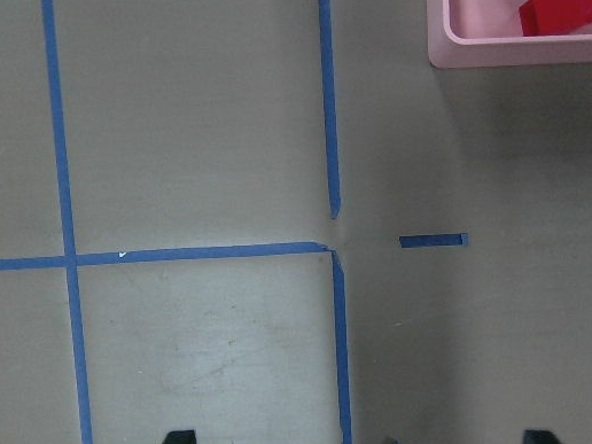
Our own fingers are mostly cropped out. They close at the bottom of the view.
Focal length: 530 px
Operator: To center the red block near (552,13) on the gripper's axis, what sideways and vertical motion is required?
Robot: 17 cm right, 22 cm up
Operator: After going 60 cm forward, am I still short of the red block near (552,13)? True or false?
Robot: false
